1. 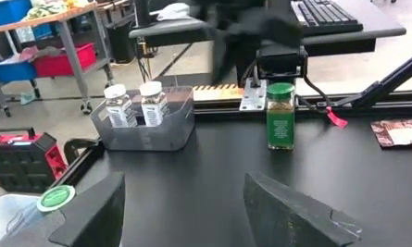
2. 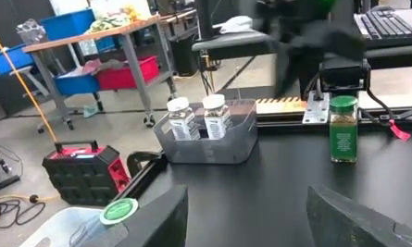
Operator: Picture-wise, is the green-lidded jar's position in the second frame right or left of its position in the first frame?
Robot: right
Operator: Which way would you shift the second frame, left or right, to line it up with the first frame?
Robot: left
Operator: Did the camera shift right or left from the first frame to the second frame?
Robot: left
